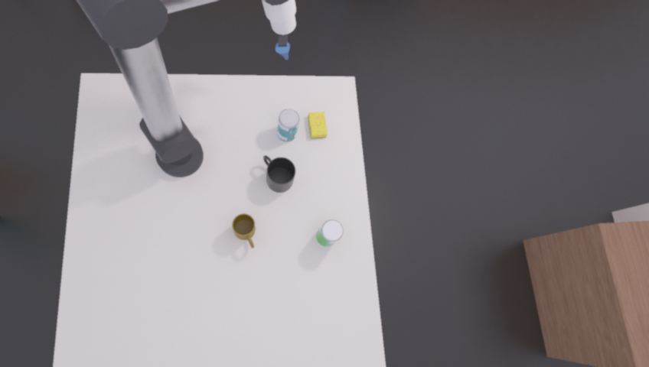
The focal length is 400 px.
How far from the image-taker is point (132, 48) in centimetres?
66.2

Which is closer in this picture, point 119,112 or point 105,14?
point 105,14

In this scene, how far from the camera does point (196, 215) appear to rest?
1240 millimetres

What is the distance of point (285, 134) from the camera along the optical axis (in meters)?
1.288

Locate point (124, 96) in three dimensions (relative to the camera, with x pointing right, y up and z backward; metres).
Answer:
(-0.654, 0.284, -1.310)

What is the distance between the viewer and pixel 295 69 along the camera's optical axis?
2.500 meters

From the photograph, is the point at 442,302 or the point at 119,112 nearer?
the point at 119,112

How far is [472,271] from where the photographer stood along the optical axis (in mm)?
2314

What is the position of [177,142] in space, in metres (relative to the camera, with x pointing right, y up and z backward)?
(-0.386, 0.108, -1.057)

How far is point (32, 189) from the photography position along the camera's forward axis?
207.4 cm

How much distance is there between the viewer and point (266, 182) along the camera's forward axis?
1296 mm

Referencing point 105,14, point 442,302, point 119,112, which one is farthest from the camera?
point 442,302

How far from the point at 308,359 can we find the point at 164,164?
28.66 inches

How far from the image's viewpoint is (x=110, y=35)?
0.612 metres

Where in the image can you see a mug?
(244, 227)

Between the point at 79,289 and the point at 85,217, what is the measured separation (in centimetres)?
20.7

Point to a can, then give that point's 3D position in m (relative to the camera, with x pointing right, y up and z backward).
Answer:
(288, 125), at (-0.112, 0.181, -1.238)

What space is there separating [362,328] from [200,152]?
0.741 m

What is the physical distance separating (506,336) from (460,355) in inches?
11.65
